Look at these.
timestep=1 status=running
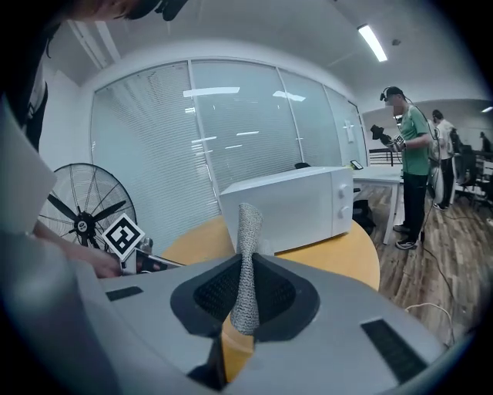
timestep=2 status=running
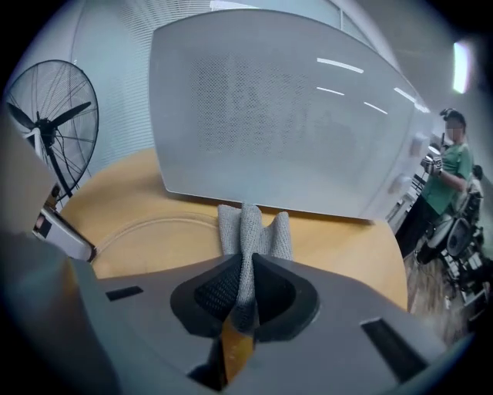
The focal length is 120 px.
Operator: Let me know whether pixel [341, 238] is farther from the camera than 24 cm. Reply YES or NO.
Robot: NO.
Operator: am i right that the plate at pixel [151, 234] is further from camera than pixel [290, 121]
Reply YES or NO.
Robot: YES.
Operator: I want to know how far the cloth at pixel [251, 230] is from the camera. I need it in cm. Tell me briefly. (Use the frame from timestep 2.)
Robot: The depth of the cloth at pixel [251, 230] is 10.8 cm.
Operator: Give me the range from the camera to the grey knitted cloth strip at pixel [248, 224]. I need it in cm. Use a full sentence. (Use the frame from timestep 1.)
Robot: The depth of the grey knitted cloth strip at pixel [248, 224] is 11.0 cm.
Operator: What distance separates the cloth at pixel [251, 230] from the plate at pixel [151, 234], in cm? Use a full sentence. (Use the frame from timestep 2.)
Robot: A string stretched from the cloth at pixel [251, 230] to the plate at pixel [151, 234] would measure 13.1 cm.
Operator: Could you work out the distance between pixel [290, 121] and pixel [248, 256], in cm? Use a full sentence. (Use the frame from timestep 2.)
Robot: Measured point to point, pixel [290, 121] and pixel [248, 256] are 13.6 cm apart.
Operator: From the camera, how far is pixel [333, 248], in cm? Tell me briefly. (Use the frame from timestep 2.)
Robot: The camera sees pixel [333, 248] at a depth of 13.6 cm.
